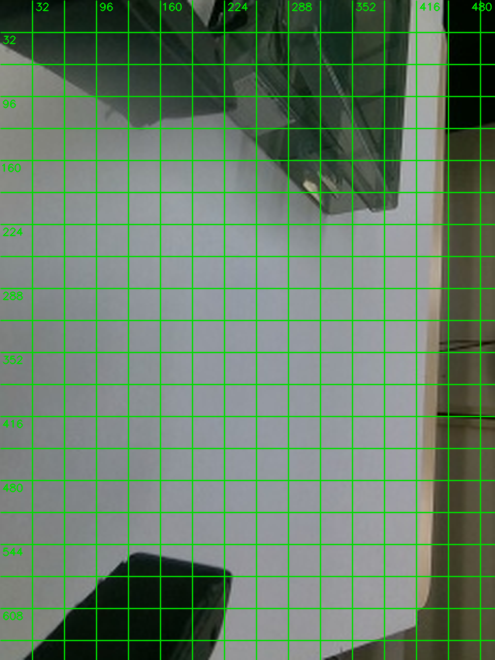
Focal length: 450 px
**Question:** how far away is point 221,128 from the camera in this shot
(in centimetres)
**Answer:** 21.9

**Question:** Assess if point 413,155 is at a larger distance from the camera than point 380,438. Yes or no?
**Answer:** Yes.

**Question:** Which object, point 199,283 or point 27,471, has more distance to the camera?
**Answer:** point 199,283

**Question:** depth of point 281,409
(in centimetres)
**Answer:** 24.7

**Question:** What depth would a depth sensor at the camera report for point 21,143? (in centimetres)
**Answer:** 14.2

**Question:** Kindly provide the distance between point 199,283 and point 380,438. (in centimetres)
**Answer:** 21.1

